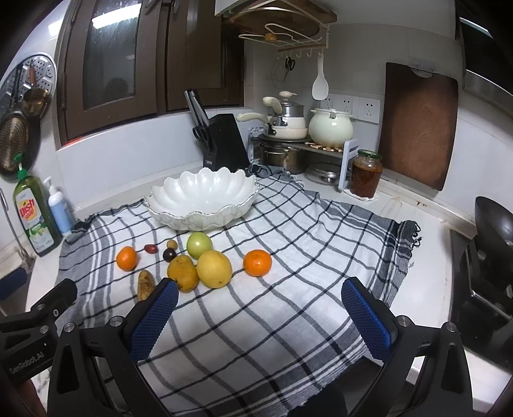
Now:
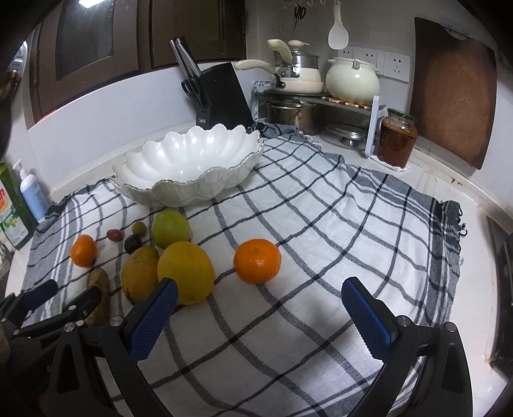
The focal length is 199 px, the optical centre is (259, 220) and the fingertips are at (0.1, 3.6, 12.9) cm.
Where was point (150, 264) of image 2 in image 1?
[190, 265]
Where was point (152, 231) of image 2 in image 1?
[185, 245]
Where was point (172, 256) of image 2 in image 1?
[208, 258]
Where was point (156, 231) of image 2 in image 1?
[189, 245]
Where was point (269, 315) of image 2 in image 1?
[265, 293]
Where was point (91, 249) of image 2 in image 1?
[134, 257]
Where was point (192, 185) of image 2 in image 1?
[213, 216]
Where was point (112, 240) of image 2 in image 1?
[148, 252]
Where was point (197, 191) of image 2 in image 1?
[215, 220]
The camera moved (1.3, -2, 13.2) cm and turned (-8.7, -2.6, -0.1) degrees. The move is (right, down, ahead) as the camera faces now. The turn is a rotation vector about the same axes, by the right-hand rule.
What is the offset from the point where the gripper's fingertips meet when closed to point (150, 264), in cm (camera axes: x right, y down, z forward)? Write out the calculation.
In image 1: (190, 265)
Lens distortion: too large to triangulate
Depth by eye ≈ 17.6 cm
Right of the camera ≈ -11.0 cm
Down from the camera ≈ 4.4 cm
From the fingertips = (right, down, depth) − fingertips = (-11.0, 4.4, 17.6) − (0.1, 3.6, 12.9) = (-11.1, 0.8, 4.7) cm
Between the fingers? no
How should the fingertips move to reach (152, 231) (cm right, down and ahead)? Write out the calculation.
In image 1: (185, 245)
Lens distortion: too large to triangulate
Depth by eye ≈ 20.7 cm
Right of the camera ≈ -12.4 cm
Down from the camera ≈ 1.2 cm
From the fingertips = (right, down, depth) − fingertips = (-12.4, 1.2, 20.7) − (0.1, 3.6, 12.9) = (-12.5, -2.4, 7.8) cm
Between the fingers? no
